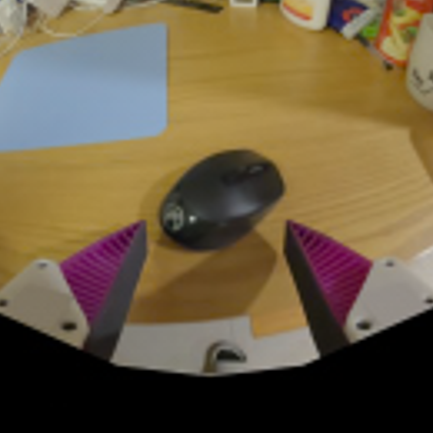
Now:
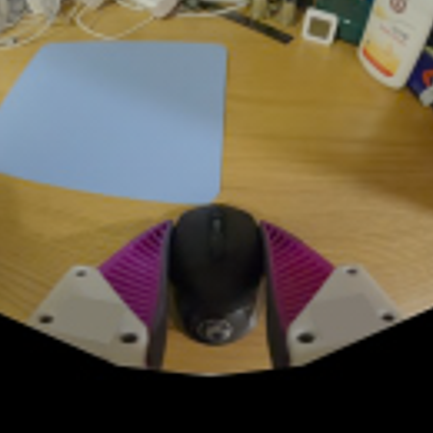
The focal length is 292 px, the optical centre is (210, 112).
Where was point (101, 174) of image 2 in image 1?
[76, 131]
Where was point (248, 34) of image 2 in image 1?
[185, 12]
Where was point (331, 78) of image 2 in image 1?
[256, 31]
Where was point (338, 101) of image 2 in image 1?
[262, 47]
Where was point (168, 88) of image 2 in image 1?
[121, 61]
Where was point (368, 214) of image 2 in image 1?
[296, 124]
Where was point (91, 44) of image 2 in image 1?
[57, 44]
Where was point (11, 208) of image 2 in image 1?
[8, 174]
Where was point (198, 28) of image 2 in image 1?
[142, 14]
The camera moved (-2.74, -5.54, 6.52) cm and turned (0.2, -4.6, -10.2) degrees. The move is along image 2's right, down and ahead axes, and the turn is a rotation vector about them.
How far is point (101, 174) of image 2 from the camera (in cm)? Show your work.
Match in image 1: (76, 131)
Lens distortion: too large to triangulate
Depth ≈ 23.2 cm
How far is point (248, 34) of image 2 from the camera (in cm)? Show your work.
Match in image 1: (185, 12)
Lens distortion: too large to triangulate
Depth ≈ 37.7 cm
